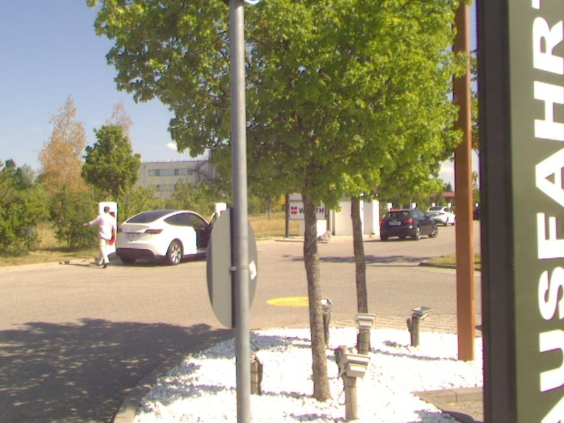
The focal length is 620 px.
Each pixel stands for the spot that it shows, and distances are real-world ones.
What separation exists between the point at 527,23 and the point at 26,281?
13798mm

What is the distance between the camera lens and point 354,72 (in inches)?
155

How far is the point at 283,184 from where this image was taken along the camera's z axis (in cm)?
399

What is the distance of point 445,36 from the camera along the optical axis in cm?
446

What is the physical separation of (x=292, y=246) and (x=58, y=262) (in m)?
12.6

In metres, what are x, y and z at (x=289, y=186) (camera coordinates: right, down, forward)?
(0.04, -0.16, 4.17)

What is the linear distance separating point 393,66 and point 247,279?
10256 millimetres

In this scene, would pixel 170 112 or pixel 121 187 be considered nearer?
pixel 170 112

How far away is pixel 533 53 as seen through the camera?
7.11 feet

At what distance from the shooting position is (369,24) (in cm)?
355

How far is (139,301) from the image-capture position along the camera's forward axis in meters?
10.4

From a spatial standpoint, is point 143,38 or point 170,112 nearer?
point 143,38

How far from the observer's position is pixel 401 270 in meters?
15.4

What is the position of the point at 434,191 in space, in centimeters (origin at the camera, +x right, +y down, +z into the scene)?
(133, -18, 564)

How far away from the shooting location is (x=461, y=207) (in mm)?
5848

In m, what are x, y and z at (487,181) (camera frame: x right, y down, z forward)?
(0.70, -0.10, 2.20)

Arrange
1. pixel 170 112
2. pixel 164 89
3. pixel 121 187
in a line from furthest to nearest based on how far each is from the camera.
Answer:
1. pixel 121 187
2. pixel 170 112
3. pixel 164 89

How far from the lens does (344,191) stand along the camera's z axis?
4519 mm

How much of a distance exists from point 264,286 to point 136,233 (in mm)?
6836

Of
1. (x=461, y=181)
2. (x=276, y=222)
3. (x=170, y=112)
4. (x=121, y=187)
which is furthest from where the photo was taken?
(x=276, y=222)

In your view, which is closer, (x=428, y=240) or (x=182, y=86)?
(x=182, y=86)

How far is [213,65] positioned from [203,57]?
114 millimetres

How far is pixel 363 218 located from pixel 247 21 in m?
3.08
